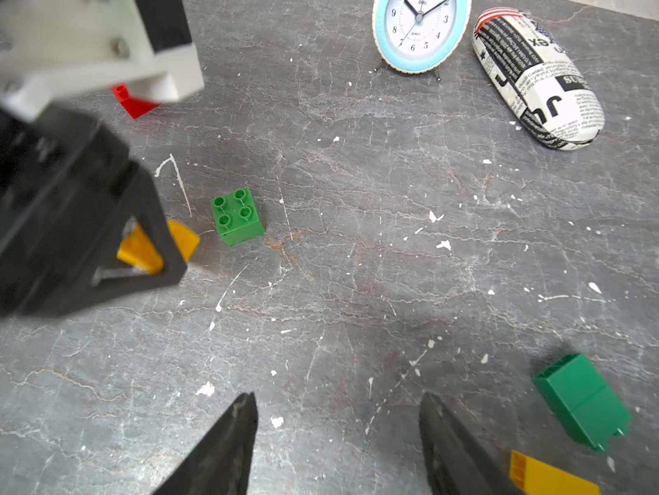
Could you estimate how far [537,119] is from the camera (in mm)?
226

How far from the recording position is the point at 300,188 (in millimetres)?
241

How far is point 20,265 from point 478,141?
11.72 inches

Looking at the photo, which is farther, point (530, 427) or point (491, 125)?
point (491, 125)

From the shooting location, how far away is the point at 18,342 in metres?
0.21

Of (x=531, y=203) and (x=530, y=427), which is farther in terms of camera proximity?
(x=531, y=203)

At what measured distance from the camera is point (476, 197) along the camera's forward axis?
22.9cm

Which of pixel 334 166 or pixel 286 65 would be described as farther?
pixel 286 65

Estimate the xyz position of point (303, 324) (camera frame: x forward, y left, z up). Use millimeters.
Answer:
(199, 18, -51)

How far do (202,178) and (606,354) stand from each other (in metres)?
0.33

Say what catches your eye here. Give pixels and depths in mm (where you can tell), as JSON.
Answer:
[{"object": "red brick", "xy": [131, 100]}, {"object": "dark green brick", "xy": [580, 400], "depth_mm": 160}, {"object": "yellow brick", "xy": [551, 476], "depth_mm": 147}]

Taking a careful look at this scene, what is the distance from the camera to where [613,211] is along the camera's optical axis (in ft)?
0.71

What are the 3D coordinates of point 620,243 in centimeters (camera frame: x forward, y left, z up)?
(20.8, -22.9, 0.3)

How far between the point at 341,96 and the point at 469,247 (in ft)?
0.60

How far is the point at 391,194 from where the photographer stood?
0.23 meters

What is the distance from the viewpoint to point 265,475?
0.17m

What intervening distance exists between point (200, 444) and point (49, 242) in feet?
0.25

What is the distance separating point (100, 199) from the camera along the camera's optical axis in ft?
0.34
